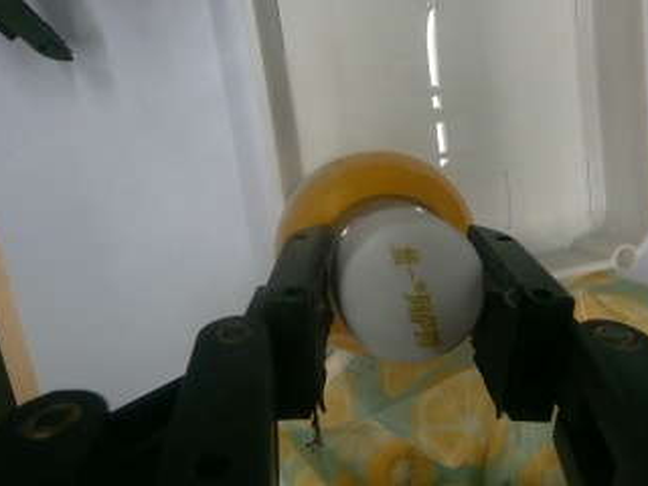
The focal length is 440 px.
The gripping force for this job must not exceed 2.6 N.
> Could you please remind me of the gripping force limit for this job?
2.6 N
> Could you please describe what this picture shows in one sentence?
A dark two-fingered gripper is around a white-capped, amber-coloured bottle, seen from above, with a white tray and a citrus-patterned surface nearby.
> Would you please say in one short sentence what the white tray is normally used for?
It is normally used for holding or carrying items.
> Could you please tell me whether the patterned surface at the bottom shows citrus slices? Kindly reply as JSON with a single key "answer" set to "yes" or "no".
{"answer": "yes"}
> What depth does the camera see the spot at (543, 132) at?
10.0 inches
